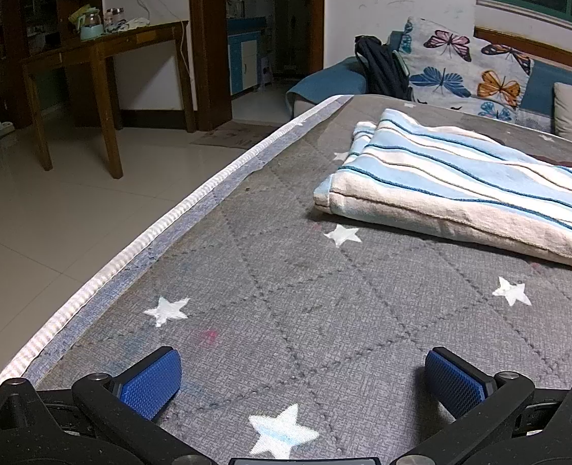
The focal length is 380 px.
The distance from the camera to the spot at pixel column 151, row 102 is 249.0 cm.
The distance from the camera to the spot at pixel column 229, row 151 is 212.1 cm.
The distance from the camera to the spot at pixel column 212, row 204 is 26.7 cm.
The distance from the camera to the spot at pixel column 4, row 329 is 104.1 cm.
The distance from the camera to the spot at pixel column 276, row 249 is 21.9 cm.
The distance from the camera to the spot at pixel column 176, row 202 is 165.8 cm.
